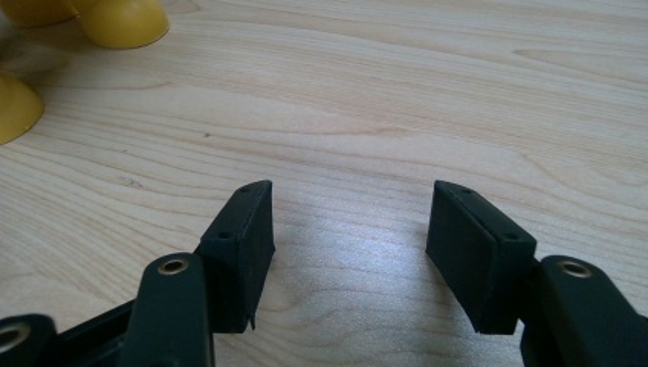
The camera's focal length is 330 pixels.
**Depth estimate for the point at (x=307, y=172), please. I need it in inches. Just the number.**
5.0

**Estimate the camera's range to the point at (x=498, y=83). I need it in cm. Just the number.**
14.6

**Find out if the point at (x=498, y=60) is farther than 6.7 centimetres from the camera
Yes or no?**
Yes

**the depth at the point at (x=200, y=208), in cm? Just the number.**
12.3

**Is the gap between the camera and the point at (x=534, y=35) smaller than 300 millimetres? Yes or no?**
Yes

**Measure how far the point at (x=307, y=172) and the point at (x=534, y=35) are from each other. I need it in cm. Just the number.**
13.3

